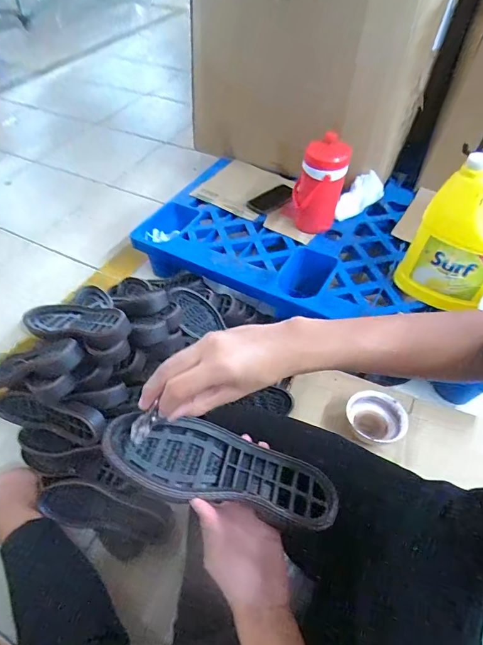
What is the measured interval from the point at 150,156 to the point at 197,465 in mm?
1668

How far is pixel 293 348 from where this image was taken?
354 mm

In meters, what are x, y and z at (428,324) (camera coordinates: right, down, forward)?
(0.187, 0.004, 0.399)

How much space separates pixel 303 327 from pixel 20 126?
2271 millimetres

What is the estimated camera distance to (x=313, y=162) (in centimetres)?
95.6

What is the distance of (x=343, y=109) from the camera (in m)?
1.343

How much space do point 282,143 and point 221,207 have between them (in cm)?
47.1

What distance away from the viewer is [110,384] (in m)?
0.725

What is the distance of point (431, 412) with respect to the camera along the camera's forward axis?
0.870 meters

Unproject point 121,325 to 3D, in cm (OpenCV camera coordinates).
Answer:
(-21.8, 0.8, 67.2)

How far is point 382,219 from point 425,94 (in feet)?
1.039

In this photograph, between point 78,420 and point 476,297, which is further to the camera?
point 476,297

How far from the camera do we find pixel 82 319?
2.384 feet

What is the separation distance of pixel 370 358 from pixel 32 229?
1.338m

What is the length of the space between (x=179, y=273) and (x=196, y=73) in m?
0.692

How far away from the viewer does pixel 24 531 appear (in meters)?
0.604

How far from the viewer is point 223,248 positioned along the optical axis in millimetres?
1060

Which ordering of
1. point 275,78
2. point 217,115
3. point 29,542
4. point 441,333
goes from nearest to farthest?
1. point 441,333
2. point 29,542
3. point 275,78
4. point 217,115

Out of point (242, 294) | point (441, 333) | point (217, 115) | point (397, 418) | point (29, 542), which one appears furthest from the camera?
point (217, 115)

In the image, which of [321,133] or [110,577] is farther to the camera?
[321,133]

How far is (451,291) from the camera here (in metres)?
0.878

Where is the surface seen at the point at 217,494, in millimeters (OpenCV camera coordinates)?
(-24, 172, 363)

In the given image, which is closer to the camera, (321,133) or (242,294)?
(242,294)
